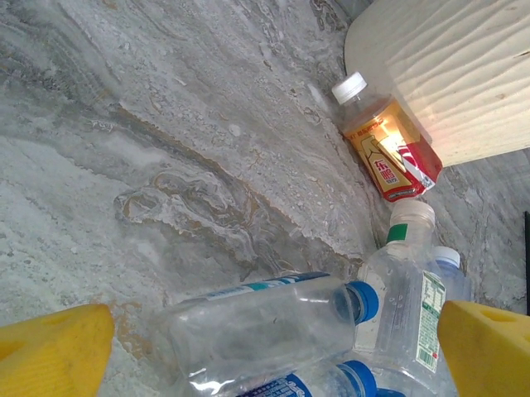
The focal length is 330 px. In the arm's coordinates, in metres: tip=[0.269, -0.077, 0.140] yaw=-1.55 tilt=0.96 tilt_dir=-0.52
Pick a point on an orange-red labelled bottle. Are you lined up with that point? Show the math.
Orange-red labelled bottle: at (385, 153)
Going straight down, the gripper lands at: (172, 316)
Offset right in the image ≈ 0.188 m
Offset up in the image ≈ 0.142 m
Image right, in the arm's axes = (cos(yaw), sin(yaw)) = (cos(-1.55), sin(-1.55)) = (0.021, -1.000)
Image up, in the arm's axes = (-sin(yaw), cos(yaw)) = (1.000, 0.021)
Move = offset right · image right + offset up · image up = 0.188 · (0.021, -1.000) + 0.142 · (1.000, 0.021) = (0.146, -0.185) m
Target = tip + move = (0.269, -0.077) + (0.146, -0.185) = (0.415, -0.262) m
Length of the move = √(0.146² + (-0.185)²) = 0.236 m
Lined up (within 0.02 m)? 0.236 ≥ 0.02, so no
